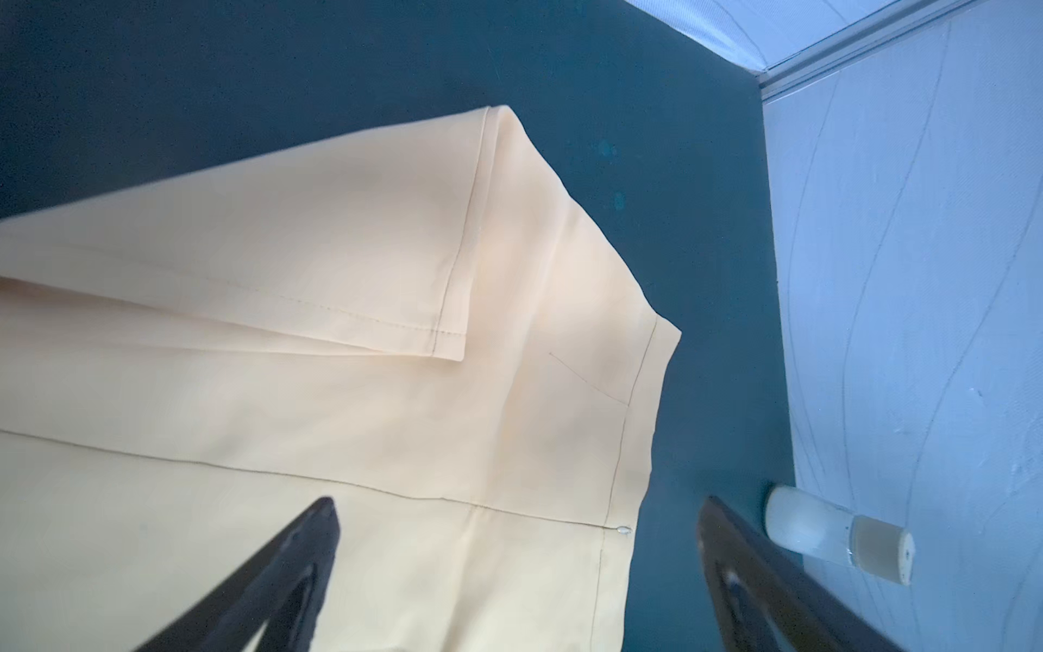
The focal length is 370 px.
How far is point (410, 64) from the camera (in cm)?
22.2
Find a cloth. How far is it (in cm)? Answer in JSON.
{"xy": [356, 318], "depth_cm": 19.5}
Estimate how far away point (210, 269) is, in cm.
16.6
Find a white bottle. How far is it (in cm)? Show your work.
Position in the image: (809, 526)
Edges: (831, 561), (850, 511)
Size in pixels = √((850 - 831)² + (561 - 511)²) = 53 px
Physical size ≈ 5.2 cm
Depth = focal length × physical size / size in pixels = 370 × 5.2 / 53 = 36.3 cm
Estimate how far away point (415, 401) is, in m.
0.21
